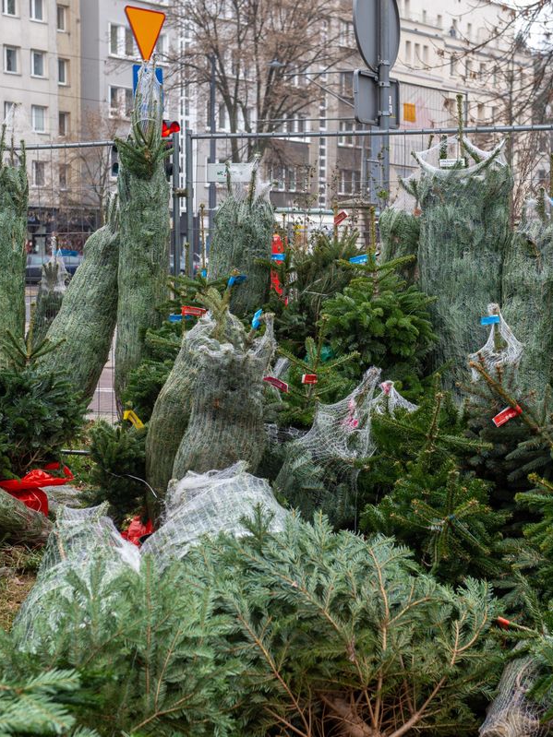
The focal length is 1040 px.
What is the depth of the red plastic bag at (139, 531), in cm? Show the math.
Edges: (149, 519), (130, 542)
Actual size ≈ 14.1 cm
Apparent size = √((149 - 130)² + (542 - 519)²) = 30 px
Distance from the camera = focal length × actual size / apparent size = 1040 × 14.1 / 30 = 488.8 cm
